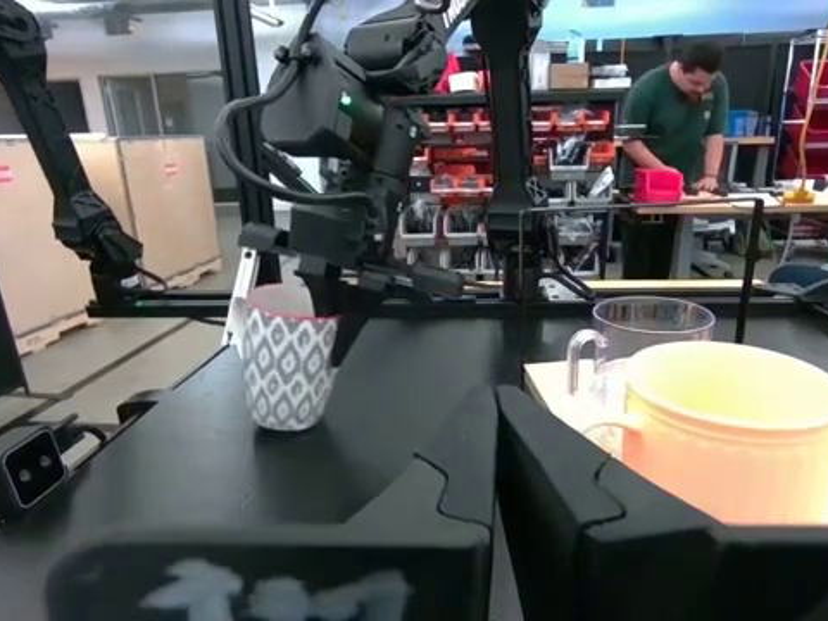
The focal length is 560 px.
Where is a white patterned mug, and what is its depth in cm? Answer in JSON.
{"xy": [288, 359], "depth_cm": 43.4}
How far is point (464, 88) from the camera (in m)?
2.417
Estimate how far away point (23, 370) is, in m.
2.926
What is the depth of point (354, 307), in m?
0.449
